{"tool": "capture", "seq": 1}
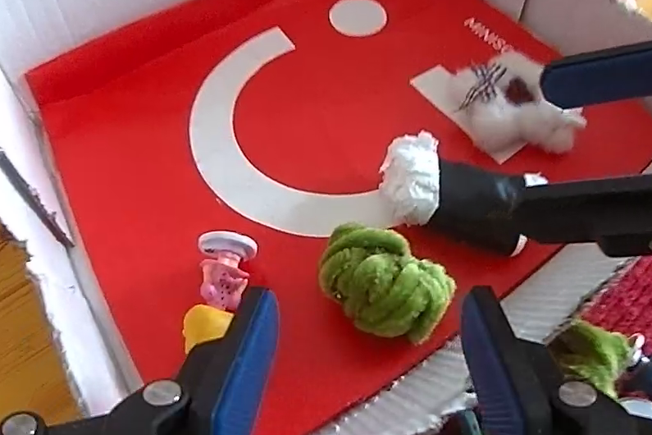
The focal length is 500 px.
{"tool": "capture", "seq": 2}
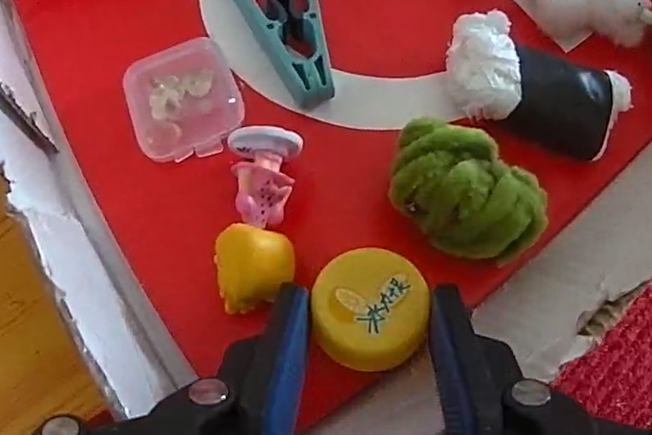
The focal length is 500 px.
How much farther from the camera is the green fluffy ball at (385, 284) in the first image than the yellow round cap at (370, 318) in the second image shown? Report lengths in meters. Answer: 0.029 metres.
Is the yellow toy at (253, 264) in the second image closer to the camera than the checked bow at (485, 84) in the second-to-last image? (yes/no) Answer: Yes.
